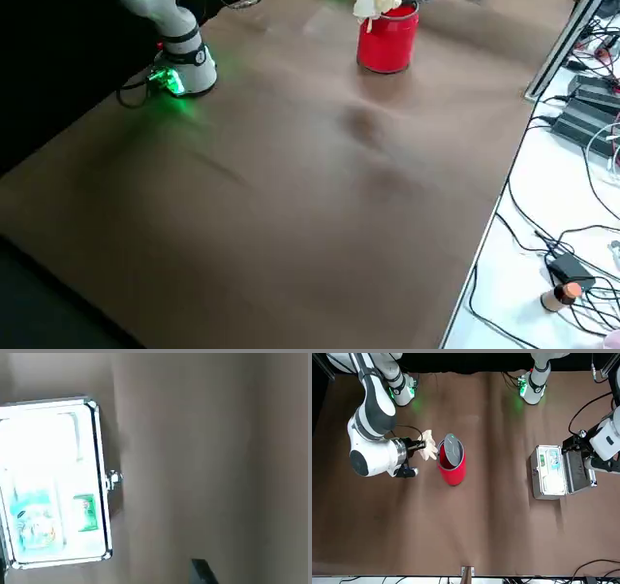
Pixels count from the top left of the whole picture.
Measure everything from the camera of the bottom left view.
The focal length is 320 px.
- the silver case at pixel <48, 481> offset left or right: Left: 10.1 cm
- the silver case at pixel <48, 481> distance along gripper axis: 33.3 cm
